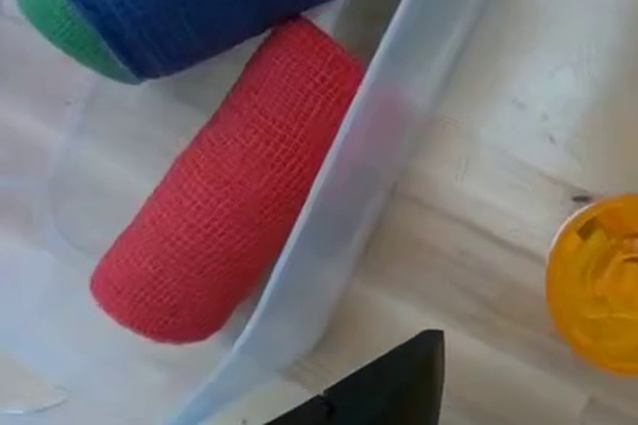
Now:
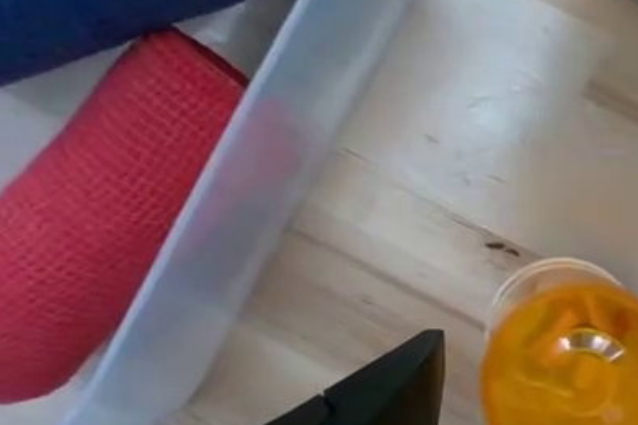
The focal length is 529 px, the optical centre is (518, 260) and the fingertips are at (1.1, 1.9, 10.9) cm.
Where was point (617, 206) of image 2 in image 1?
out of view
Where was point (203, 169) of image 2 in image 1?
[335, 134]
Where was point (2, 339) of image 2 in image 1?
[178, 285]
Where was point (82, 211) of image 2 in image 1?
[238, 174]
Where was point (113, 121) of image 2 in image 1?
[260, 96]
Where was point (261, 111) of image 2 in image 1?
[380, 83]
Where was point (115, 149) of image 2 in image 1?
[262, 119]
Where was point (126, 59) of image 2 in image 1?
[268, 44]
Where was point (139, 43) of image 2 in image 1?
[278, 29]
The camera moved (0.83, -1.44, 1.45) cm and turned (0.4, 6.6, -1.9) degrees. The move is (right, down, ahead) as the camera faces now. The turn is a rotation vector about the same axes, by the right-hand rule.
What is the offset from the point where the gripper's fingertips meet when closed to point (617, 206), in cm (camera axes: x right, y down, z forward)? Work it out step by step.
In image 1: out of view, so can't triangulate
Depth ≈ 16.2 cm
Right of the camera = (x - centre x) · depth / focal length = (617 - 518) · 16.2 / 529 = 3.0 cm
Down from the camera = (y - centre y) · depth / focal length = (206 - 260) · 16.2 / 529 = -1.7 cm
Offset = (right, down, depth) - fingertips = (3.0, -1.7, 16.2) - (1.1, 1.9, 10.9) = (1.9, -3.6, 5.3) cm
If I closed now, would that point be between the fingertips? no
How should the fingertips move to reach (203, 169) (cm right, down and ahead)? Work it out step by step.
In image 1: (335, 134)
Lens distortion: small
With the camera's turn undone = (335, 134) rotated by (-0.4, -6.6, 1.9) degrees = (269, 125)
Shift in x = 269 - 203 = 66 px
Pixels from centre = 269 - 518 = -249 px
Depth = (focal length · move right - pixels from centre · move ahead) / shift = (529 · 0.83 - (-249) · 1.45) / 66 = (439.07 - (-361.05)) / 66 = 800.12 / 66 = 12.1 cm
Right of the camera = (x - centre x) · depth / focal length = (203 - 518) · 12.1 / 529 = -7.2 cm
Down from the camera = (y - centre y) · depth / focal length = (169 - 260) · 12.1 / 529 = -2.1 cm
Offset = (right, down, depth) - fingertips = (-7.2, -2.1, 12.1) - (1.1, 1.9, 10.9) = (-8.3, -4.0, 1.2) cm
If I closed now, would that point be between the fingertips? no
